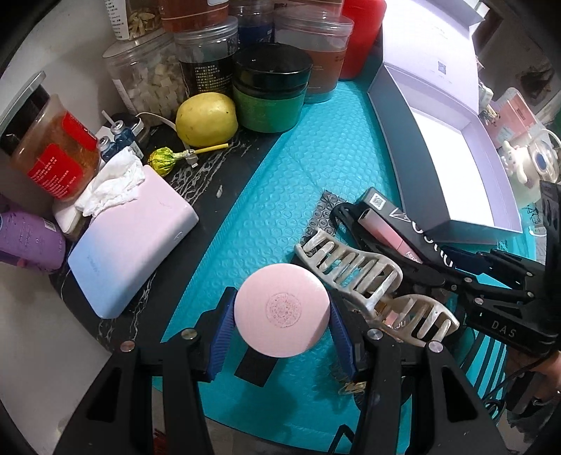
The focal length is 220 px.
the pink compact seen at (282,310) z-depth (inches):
4.0
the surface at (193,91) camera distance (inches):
6.5
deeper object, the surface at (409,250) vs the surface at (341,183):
surface at (341,183)
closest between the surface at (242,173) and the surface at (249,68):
surface at (249,68)
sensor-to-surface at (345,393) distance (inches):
5.4
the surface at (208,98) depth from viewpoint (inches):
5.9
